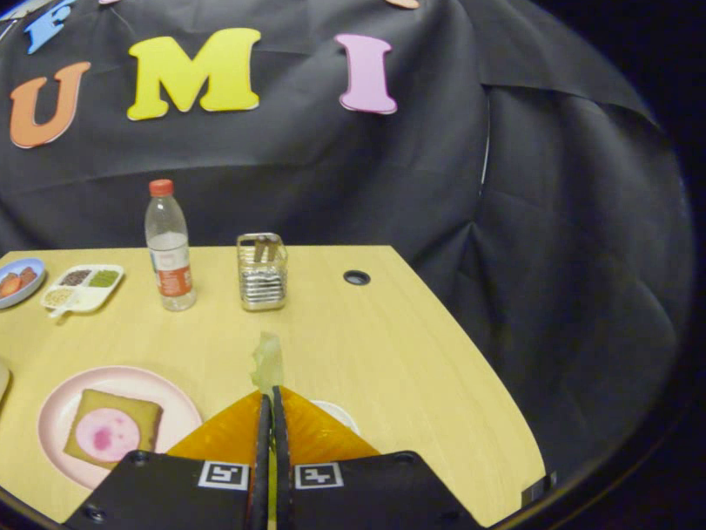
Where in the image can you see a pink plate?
(60, 410)

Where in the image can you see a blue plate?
(11, 282)

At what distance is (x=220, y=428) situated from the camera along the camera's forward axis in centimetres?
8.5

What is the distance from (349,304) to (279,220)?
0.403 meters

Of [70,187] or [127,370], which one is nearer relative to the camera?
[127,370]

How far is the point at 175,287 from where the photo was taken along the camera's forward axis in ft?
1.208

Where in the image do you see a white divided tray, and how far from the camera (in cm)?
(82, 287), 33.7 cm

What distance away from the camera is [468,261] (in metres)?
0.912

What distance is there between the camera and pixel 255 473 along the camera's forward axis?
5.9cm

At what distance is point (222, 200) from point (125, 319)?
45.7cm

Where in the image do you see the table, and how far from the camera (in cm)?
(406, 356), 38.7 cm

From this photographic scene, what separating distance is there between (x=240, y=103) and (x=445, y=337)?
0.754m

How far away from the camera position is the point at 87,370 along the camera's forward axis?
189 mm

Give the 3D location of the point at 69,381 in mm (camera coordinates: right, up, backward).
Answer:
(-308, -161, -162)

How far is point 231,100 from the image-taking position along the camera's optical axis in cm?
55.1

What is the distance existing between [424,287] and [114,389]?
22.95 inches

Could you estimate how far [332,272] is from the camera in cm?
60.1

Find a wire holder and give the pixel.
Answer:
(262, 272)

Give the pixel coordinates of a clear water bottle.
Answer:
[170, 248]

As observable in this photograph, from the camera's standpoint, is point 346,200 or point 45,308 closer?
point 45,308

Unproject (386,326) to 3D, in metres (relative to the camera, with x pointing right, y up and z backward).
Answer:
(0.057, -0.113, -0.448)

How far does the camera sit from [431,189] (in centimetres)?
81.8

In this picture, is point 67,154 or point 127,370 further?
point 67,154
